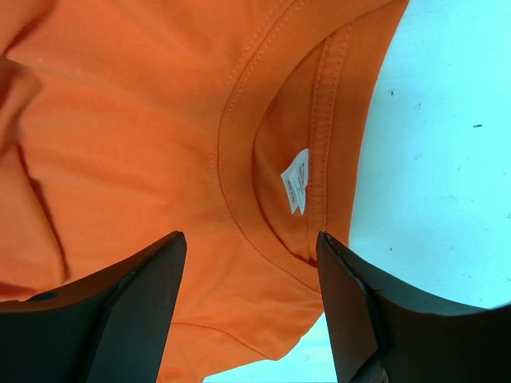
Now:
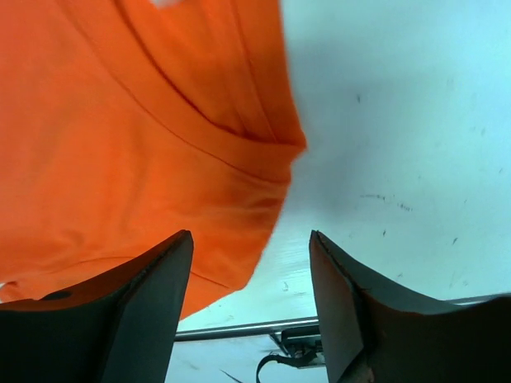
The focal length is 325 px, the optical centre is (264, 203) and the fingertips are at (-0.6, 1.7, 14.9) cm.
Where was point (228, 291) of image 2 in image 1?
[265, 359]
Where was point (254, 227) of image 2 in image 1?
[301, 318]
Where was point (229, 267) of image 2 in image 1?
[273, 343]
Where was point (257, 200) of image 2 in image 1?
[309, 303]
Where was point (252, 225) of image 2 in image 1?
[300, 317]
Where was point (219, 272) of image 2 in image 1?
[264, 346]
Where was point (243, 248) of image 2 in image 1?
[288, 332]
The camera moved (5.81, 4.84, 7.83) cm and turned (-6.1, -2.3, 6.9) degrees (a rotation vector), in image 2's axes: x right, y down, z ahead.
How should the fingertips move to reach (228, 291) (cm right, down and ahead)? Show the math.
In image 1: (265, 359)
Lens distortion: small
Without the rotation = (265, 359) rotated by (6.1, 2.3, -6.9) degrees = (294, 317)
Shift in x = 294 − 228 = 66 px
Pixels from centre = 294 − 264 = 30 px
Depth = (focal length × move right − pixels from centre × move ahead) ÷ shift = (325 × 5.81 − 30 × 7.83) ÷ 66 = (1888.25 − 234.9) ÷ 66 = 1653.35 ÷ 66 = 25.1 cm
Right of the camera = (x − centre x) × depth ÷ focal length = (228 − 264) × 25.1 ÷ 325 = -2.8 cm
Down from the camera = (y − centre y) × depth ÷ focal length = (291 − 203) × 25.1 ÷ 325 = 6.8 cm
From the fingertips = (right, down, depth) − fingertips = (-2.8, 6.8, 25.1) − (-0.6, 1.7, 14.9) = (-2.2, 5.1, 10.2) cm
Is that point where the fingertips would close? no
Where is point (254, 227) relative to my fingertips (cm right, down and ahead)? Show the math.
In image 1: (301, 318)
Lens distortion: small
Without the rotation = (301, 318) rotated by (6.1, 2.3, -6.9) degrees = (324, 275)
Shift in x = 324 − 254 = 70 px
Pixels from centre = 324 − 264 = 60 px
Depth = (focal length × move right − pixels from centre × move ahead) ÷ shift = (325 × 5.81 − 60 × 7.83) ÷ 70 = (1888.25 − 469.8) ÷ 70 = 1418.45 ÷ 70 = 20.3 cm
Right of the camera = (x − centre x) × depth ÷ focal length = (254 − 264) × 20.3 ÷ 325 = -0.6 cm
Down from the camera = (y − centre y) × depth ÷ focal length = (227 − 203) × 20.3 ÷ 325 = 1.5 cm
From the fingertips = (right, down, depth) − fingertips = (-0.6, 1.5, 20.3) − (-0.6, 1.7, 14.9) = (0.0, -0.2, 5.4) cm
Is that point where the fingertips would close? no
